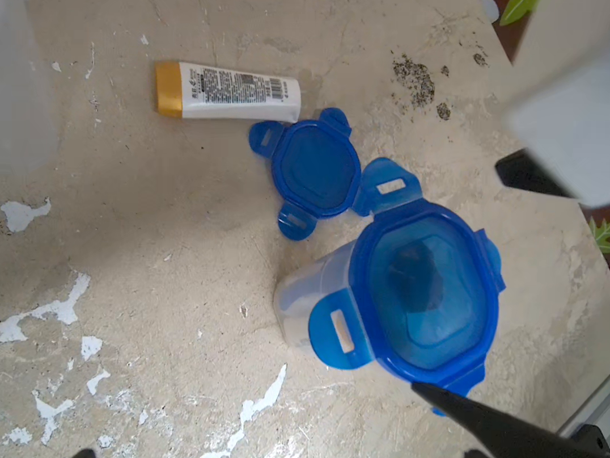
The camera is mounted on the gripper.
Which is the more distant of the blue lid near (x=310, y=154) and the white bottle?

blue lid

